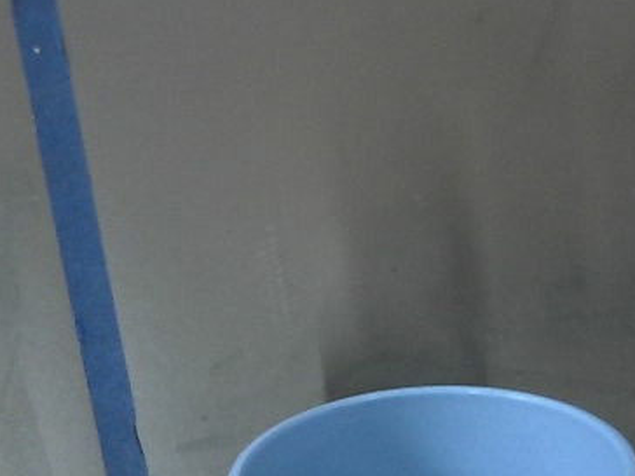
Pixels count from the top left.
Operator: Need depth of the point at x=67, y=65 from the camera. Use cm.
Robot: 19.4 cm
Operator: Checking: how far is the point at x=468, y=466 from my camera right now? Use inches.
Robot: 7.3 in
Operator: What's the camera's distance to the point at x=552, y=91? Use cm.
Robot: 18.5 cm
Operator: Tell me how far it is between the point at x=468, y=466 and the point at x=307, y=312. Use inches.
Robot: 2.1 in
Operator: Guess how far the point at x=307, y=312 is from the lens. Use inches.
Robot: 7.6 in
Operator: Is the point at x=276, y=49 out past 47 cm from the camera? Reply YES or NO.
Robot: NO
